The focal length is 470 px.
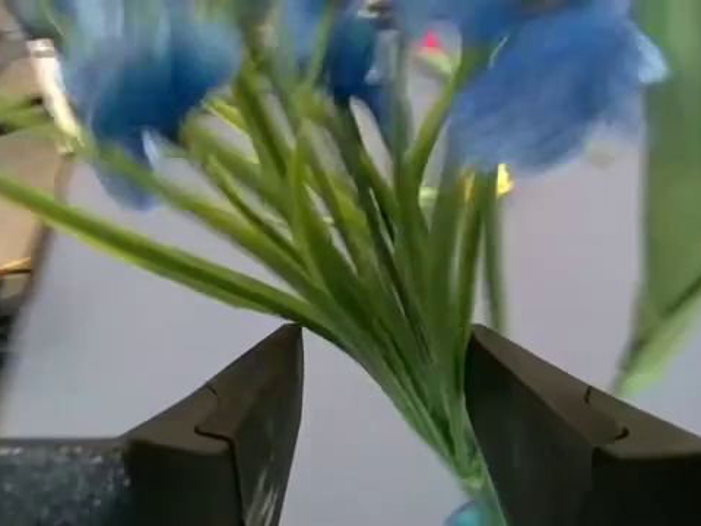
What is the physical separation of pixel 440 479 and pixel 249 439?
0.832 ft

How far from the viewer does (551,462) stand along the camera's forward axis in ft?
0.225

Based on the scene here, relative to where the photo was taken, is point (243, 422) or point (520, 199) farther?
point (520, 199)

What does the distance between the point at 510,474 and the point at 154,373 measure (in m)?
0.345

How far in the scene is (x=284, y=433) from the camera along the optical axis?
0.082 m

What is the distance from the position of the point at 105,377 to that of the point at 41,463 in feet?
1.283

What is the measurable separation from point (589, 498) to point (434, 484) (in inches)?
9.60

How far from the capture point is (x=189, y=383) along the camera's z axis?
0.357 meters

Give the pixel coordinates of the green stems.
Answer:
(415,313)

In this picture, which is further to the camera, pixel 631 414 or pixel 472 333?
pixel 472 333

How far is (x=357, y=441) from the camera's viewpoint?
12.06 inches

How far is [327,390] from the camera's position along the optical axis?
13.17 inches

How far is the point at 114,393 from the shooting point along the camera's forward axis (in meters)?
0.362

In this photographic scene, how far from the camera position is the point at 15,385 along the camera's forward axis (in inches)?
15.09

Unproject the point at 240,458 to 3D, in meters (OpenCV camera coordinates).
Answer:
(-0.014, 0.025, 0.059)

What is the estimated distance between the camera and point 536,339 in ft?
1.100

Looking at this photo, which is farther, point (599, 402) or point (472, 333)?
point (472, 333)

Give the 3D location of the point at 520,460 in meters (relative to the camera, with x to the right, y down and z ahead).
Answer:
(0.028, 0.033, 0.077)
